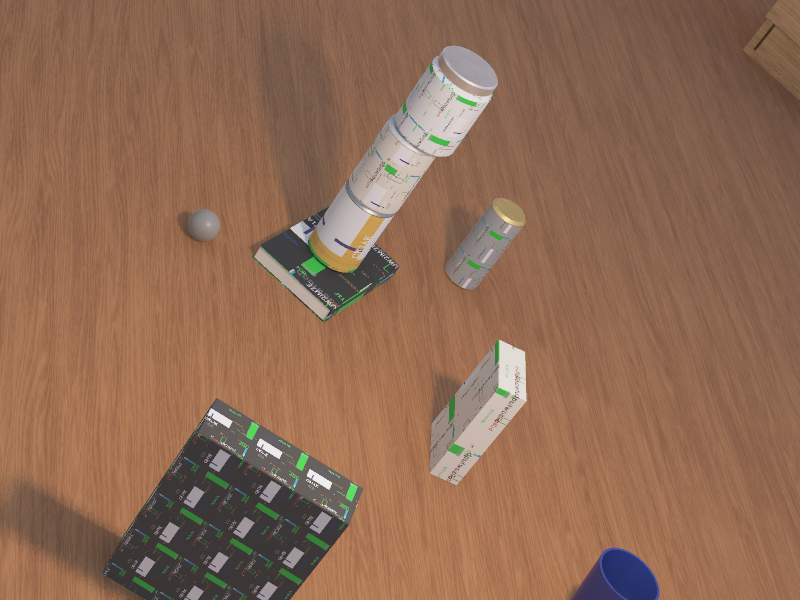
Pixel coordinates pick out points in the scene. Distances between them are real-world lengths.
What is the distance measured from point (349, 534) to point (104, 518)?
0.986 ft

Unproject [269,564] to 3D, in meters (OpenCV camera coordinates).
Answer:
(-0.124, 0.252, 1.663)

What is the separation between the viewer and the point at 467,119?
208.9cm

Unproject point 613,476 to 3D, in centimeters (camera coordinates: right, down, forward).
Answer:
(27.9, 23.1, 228.4)

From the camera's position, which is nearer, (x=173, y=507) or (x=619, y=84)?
(x=173, y=507)

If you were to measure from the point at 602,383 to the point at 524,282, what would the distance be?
0.19 meters

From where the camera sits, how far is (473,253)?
2375mm

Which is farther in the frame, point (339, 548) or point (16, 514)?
point (339, 548)

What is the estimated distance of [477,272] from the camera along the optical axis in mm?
2390

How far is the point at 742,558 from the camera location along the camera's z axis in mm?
2303

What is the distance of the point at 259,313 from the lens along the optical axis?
2141 mm

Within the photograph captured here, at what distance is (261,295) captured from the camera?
2168 mm

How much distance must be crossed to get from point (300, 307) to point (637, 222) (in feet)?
2.67

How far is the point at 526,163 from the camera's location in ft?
9.06

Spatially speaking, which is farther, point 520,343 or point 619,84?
point 619,84

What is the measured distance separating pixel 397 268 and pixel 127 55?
1.561ft

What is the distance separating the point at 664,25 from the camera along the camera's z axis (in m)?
3.46
